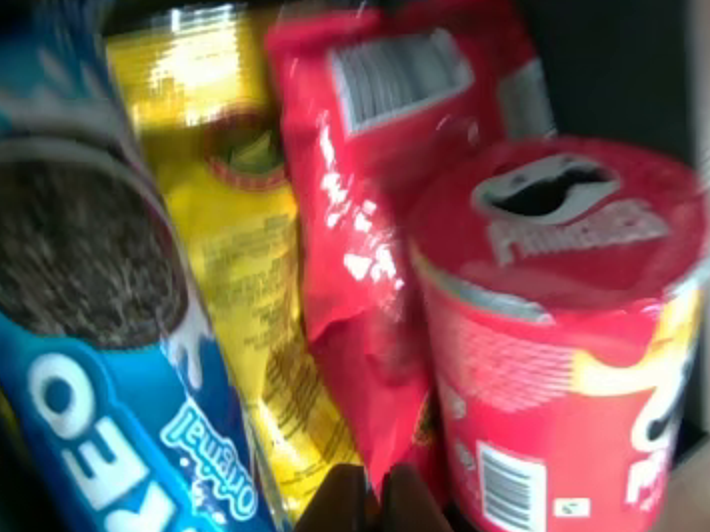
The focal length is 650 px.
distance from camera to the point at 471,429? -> About 16.7 centimeters from the camera.
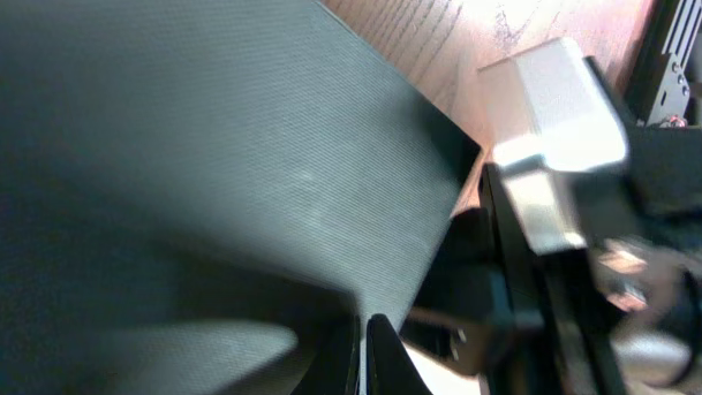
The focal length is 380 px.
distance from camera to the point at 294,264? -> About 8.5 centimeters from the camera.
